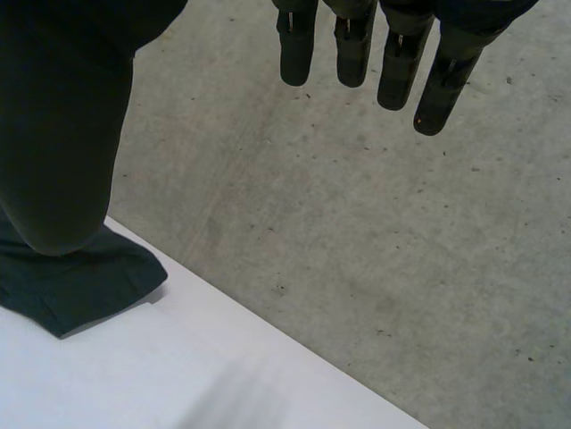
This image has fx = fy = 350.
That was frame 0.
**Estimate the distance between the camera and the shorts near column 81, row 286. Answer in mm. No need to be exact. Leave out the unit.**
466

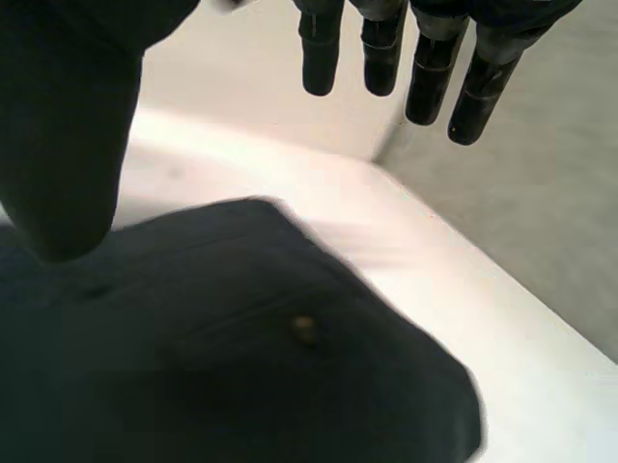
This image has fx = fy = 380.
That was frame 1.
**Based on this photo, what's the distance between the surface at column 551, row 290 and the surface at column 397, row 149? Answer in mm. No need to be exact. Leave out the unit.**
471

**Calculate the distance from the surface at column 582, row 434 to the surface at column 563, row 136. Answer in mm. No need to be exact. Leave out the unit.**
481

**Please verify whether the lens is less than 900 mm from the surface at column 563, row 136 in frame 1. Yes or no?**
yes

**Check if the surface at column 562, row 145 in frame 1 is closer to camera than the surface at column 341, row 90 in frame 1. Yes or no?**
yes

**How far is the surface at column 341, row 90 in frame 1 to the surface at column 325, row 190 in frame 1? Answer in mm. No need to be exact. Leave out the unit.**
276

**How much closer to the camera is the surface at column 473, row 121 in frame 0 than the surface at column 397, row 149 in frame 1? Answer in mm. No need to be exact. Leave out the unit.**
351

